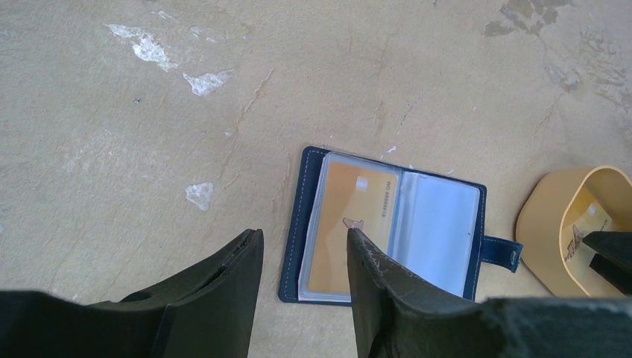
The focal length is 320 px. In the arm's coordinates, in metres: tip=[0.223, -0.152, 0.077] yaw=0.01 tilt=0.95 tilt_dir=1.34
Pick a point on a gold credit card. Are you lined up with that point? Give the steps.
Gold credit card: pixel (361, 188)
Spot straight below the gripper: (276, 227)
Error right in the picture ≈ 0.054 m
Error up in the picture ≈ 0.026 m
Picture right, in the arm's axes = (cos(yaw), sin(yaw)) = (cos(0.01), sin(0.01)) = (1.000, 0.010)
Picture up, in the arm's axes = (-sin(yaw), cos(yaw)) = (-0.010, 1.000)
Move = error right × picture right + error up × picture up = 0.054 × (1.000, 0.010) + 0.026 × (-0.010, 1.000) = (0.054, 0.027) m
New position = tip + move = (0.223, -0.152) + (0.054, 0.027) = (0.277, -0.125) m
Length of the move = √(0.054² + 0.027²) = 0.060 m
Lined up (within 0.02 m)? 0.060 ≥ 0.02, so no
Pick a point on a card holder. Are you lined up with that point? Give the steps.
Card holder: pixel (493, 250)
Spot straight below the gripper: (276, 227)
Error right in the picture ≈ 0.172 m
Error up in the picture ≈ -0.020 m
Picture right, in the arm's axes = (cos(yaw), sin(yaw)) = (cos(0.01), sin(0.01)) = (1.000, 0.010)
Picture up, in the arm's axes = (-sin(yaw), cos(yaw)) = (-0.010, 1.000)
Move = error right × picture right + error up × picture up = 0.172 × (1.000, 0.010) + (-0.020) × (-0.010, 1.000) = (0.172, -0.018) m
New position = tip + move = (0.223, -0.152) + (0.172, -0.018) = (0.395, -0.170) m
Length of the move = √(0.172² + (-0.018)²) = 0.173 m
Lined up (within 0.02 m)? 0.173 ≥ 0.02, so no
